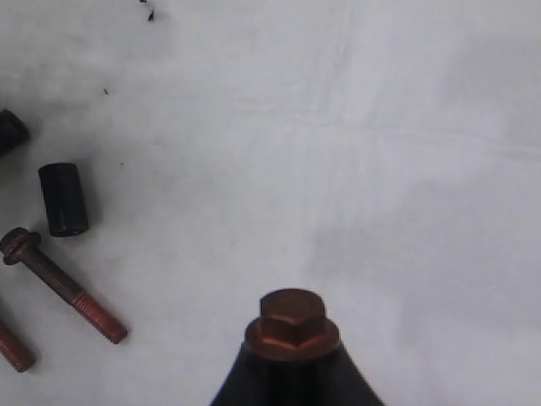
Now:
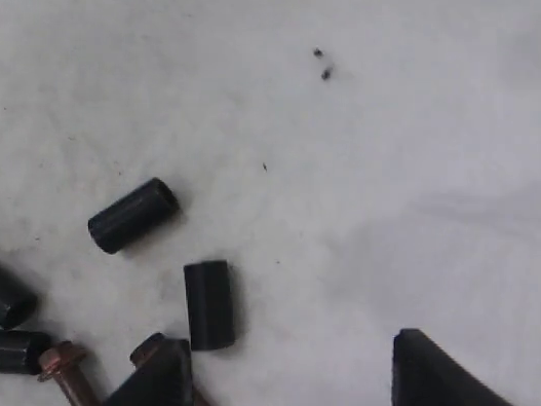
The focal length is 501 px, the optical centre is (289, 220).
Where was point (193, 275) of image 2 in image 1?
[48, 176]
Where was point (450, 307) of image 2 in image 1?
[256, 181]
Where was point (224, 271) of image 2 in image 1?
[74, 172]
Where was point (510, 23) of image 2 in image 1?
out of view
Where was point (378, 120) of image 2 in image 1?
[191, 49]
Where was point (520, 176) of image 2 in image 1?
[297, 80]
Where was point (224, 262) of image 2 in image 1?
[73, 165]
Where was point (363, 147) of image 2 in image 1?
[182, 70]
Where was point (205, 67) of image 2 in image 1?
[50, 19]
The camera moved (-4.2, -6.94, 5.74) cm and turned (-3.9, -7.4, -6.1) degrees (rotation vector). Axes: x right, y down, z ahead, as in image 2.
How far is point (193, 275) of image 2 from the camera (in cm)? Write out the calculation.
In image 1: (48, 176)
Lens distortion: small
With the camera's turn undone = (48, 176) rotated by (3.9, 7.4, 6.1) degrees = (129, 123)
Disparity in y = 123 - 275 = -152 px
Pixels from centre = 123 - 220 = -97 px
Depth = (focal length * move down - pixels from centre * move ahead) / disparity = (501 * (-6.94) - (-97) * 5.74) / (-152) = (-3476.94 - (-556.78)) / (-152) = -2920.16 / (-152) = 19.2 cm
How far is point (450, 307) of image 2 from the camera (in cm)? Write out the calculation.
In image 1: (256, 181)
Lens distortion: small
With the camera's turn undone = (256, 181) rotated by (3.9, 7.4, 6.1) degrees = (327, 147)
Disparity in y = 147 - 307 = -160 px
Pixels from centre = 147 - 220 = -73 px
Depth = (focal length * move down - pixels from centre * move ahead) / disparity = (501 * (-6.94) - (-73) * 5.74) / (-160) = (-3476.94 - (-419.02)) / (-160) = -3057.92 / (-160) = 19.1 cm
